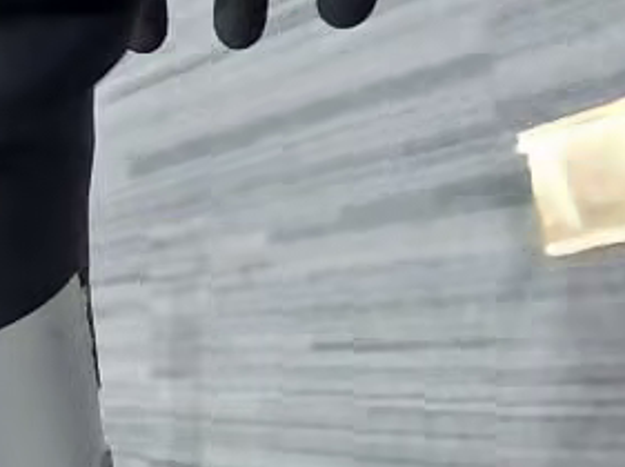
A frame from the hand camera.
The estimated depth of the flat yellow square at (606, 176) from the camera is 59.5 centimeters.
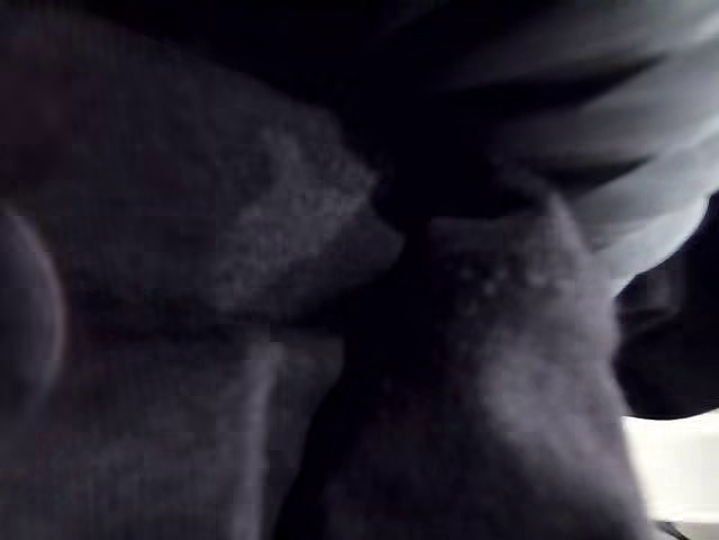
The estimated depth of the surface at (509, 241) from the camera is 6.0 centimeters.
